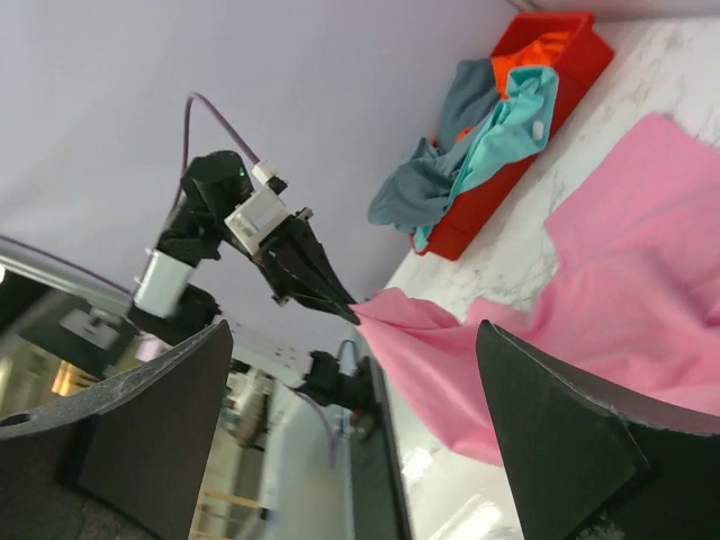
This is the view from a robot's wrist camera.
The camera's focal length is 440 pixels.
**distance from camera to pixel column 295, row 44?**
85.0 cm.

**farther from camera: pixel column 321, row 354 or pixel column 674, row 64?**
Pixel column 321, row 354.

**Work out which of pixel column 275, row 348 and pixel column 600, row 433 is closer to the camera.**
Pixel column 600, row 433.

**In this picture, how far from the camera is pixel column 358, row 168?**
98.0 cm.

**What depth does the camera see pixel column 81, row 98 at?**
86.7 cm.

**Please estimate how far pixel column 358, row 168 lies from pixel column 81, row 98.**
57.5 cm.

